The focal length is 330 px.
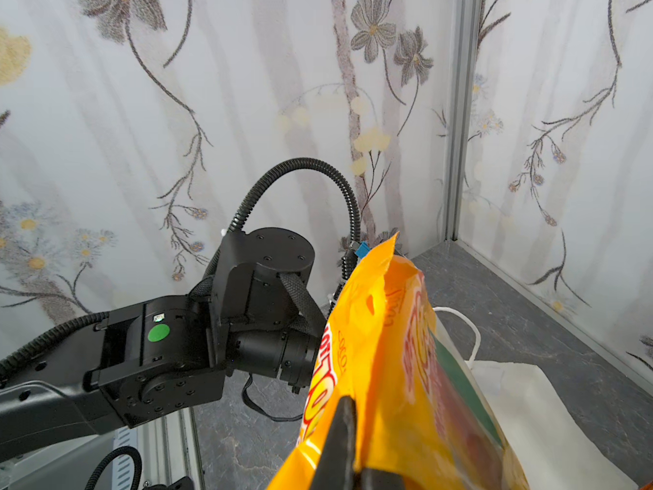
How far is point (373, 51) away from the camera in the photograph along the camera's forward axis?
577 mm

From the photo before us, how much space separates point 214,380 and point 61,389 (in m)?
0.094

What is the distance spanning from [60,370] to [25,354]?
0.041 meters

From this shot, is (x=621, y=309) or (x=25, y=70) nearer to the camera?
(x=25, y=70)

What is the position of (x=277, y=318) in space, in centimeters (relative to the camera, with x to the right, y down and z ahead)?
(-3.8, 5.6, 28.4)

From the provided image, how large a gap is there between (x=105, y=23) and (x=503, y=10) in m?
0.620

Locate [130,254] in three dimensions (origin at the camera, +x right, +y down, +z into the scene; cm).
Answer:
(-32.2, 1.3, 58.8)

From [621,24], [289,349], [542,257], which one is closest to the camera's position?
[289,349]

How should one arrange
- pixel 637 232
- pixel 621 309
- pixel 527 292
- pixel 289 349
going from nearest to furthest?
pixel 289 349
pixel 637 232
pixel 621 309
pixel 527 292

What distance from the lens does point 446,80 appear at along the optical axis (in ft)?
2.197

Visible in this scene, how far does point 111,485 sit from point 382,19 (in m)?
0.858

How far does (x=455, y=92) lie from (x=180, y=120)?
54.6 centimetres

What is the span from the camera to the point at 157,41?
45.0 centimetres

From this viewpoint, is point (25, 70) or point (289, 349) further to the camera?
point (25, 70)

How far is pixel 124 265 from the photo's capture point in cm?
59.2

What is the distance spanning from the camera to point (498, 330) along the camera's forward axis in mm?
663

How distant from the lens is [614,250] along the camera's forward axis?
1.762ft

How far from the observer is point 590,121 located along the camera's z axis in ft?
1.626

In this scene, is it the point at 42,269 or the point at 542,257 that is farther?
the point at 542,257

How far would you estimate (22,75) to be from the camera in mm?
418

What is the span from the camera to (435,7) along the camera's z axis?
0.579 m

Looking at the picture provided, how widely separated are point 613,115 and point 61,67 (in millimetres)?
768

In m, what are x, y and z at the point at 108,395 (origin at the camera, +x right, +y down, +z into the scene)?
(-0.148, 0.096, 0.248)
